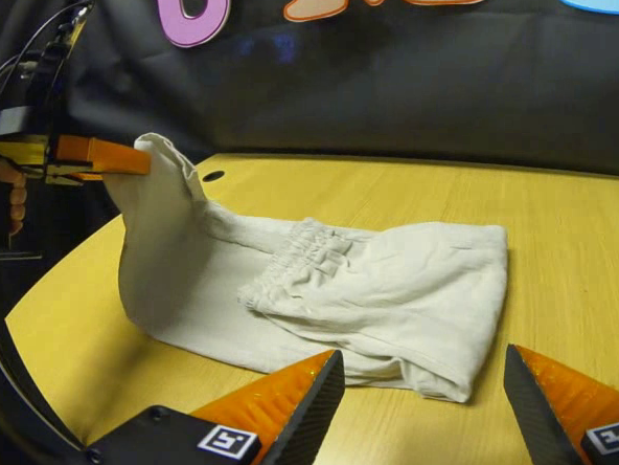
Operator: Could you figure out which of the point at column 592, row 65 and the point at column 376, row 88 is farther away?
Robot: The point at column 376, row 88.
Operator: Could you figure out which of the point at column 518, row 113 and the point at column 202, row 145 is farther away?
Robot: The point at column 202, row 145.
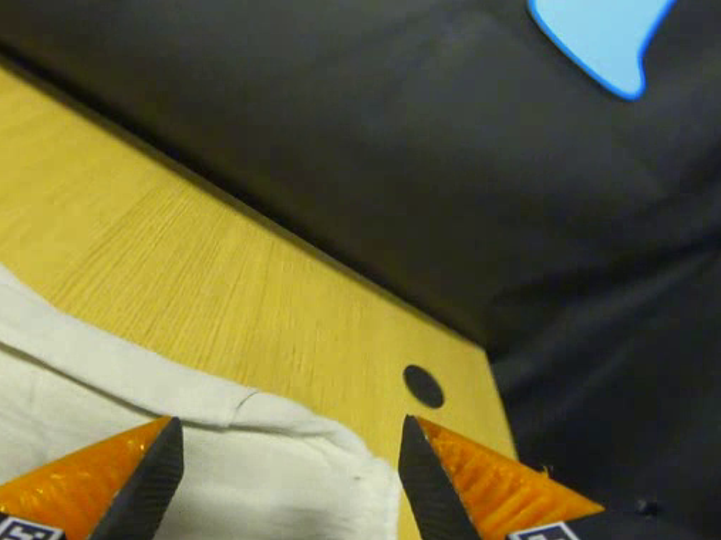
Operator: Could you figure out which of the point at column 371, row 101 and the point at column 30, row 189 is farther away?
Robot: The point at column 371, row 101.
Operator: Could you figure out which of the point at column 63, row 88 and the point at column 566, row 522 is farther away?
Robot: The point at column 63, row 88.
